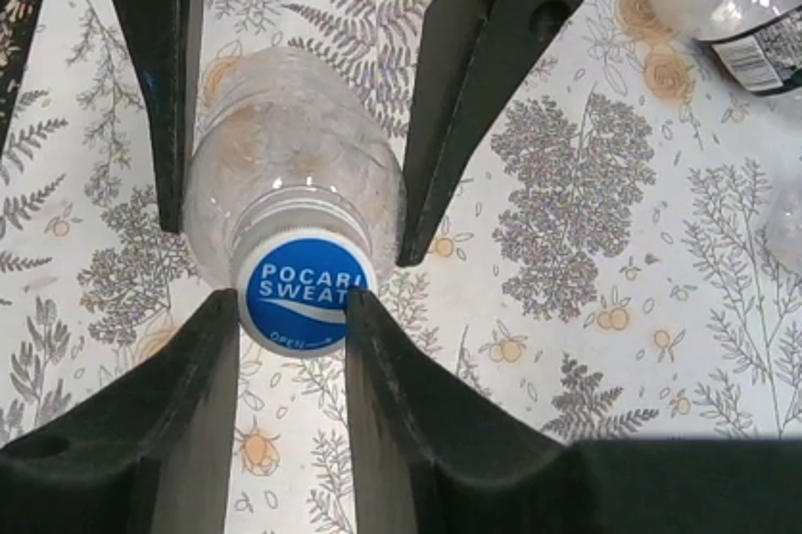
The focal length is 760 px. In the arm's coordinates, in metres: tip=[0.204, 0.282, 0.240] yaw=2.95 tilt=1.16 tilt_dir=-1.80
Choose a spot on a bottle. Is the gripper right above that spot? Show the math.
Bottle: pixel (292, 196)
Spot straight below the gripper: (292, 308)
Offset right in the image ~ 0.001 m
Offset up in the image ~ 0.027 m
Image right, in the arm's axes = (cos(yaw), sin(yaw)) = (cos(2.95), sin(2.95)) = (-0.982, 0.190)
Image up, in the arm's axes = (-sin(yaw), cos(yaw)) = (-0.190, -0.982)
Move = offset right * image right + offset up * image up = 0.001 * (-0.982, 0.190) + 0.027 * (-0.190, -0.982) = (-0.006, -0.026) m
New position = tip + move = (0.204, 0.282) + (-0.006, -0.026) = (0.198, 0.256) m
Length of the move = sqrt((-0.006)**2 + (-0.026)**2) = 0.027 m
Lined up (within 0.02 m)? 0.027 >= 0.02, so no
